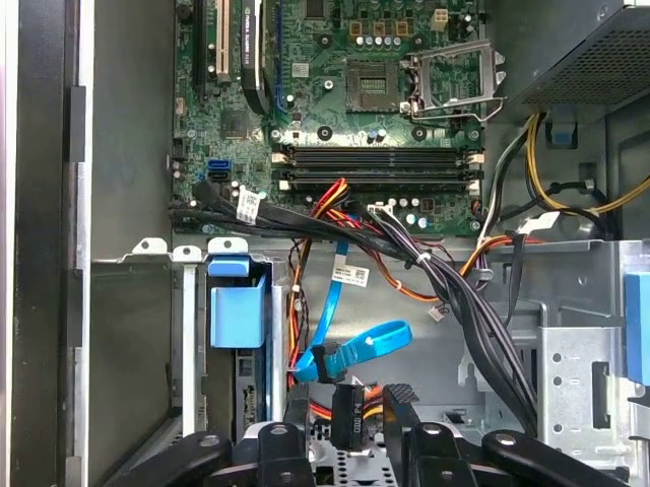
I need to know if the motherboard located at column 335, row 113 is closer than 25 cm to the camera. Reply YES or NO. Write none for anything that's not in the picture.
NO

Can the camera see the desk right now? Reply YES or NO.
NO

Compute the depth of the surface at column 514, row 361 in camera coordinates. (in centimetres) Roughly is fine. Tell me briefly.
Around 22 cm.

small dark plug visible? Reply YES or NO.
YES

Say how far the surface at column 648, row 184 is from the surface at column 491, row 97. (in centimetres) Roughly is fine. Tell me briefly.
About 12 cm, straight-line.

